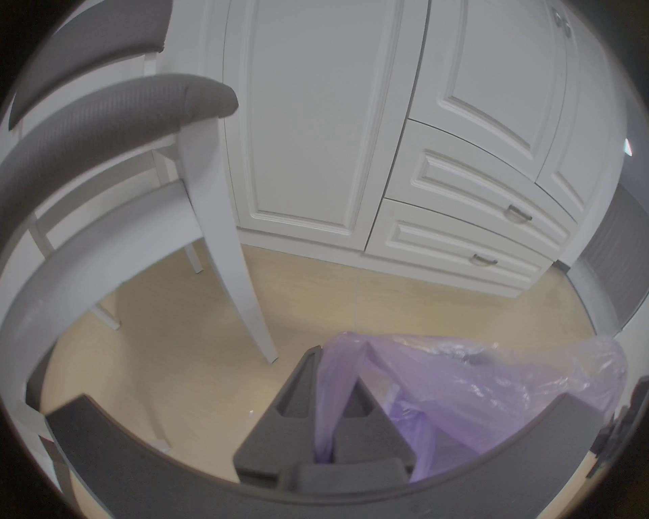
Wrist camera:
Input: Distance from camera to the spot at (260, 155): does it exceed 80 centimeters? Reply YES or NO.
Output: NO
Input: Distance from camera to the spot at (351, 175): does it exceed 50 centimeters? Reply YES or NO.
Output: NO
Input: Distance from camera to the spot at (238, 218): does it exceed 25 centimeters? Reply YES or NO.
Output: YES
Input: Distance from camera to the spot at (284, 316): does it exceed 100 centimeters? Reply YES or NO.
Output: NO
Input: Distance from camera to the spot at (208, 218): does it exceed 22 centimeters? Reply YES or NO.
Output: NO
